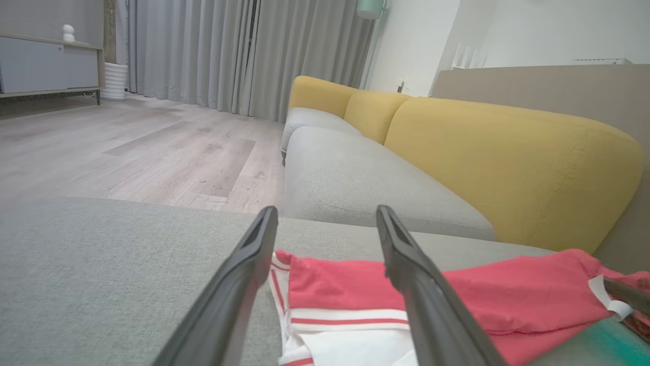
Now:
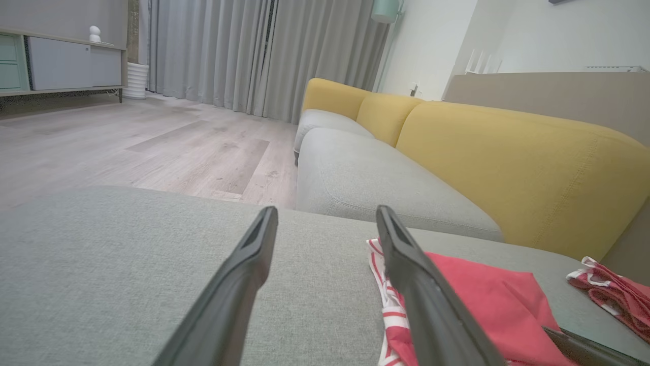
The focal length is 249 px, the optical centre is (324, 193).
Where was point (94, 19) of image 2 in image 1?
[67, 17]
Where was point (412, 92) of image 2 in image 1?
[399, 89]
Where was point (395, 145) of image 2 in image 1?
[383, 143]
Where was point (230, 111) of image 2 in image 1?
[214, 111]
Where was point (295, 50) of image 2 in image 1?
[280, 47]
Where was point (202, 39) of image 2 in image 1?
[183, 37]
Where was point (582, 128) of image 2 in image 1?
[572, 122]
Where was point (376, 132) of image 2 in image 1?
[364, 130]
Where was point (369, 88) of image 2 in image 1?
[356, 85]
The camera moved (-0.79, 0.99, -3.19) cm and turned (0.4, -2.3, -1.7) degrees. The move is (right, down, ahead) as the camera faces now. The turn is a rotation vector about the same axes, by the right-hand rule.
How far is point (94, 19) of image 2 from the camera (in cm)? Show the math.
Same point in image 1: (67, 17)
Lens distortion: too large to triangulate
Estimated depth ≈ 212.6 cm
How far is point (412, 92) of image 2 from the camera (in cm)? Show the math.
Same point in image 1: (399, 89)
Lens distortion: small
Corrected for the turn = (399, 89) rotated by (-0.4, 2.3, 1.7) degrees = (413, 92)
Parallax in x = 413 − 412 = 1 px, too small to triangulate
Estimated depth ≈ 225.1 cm
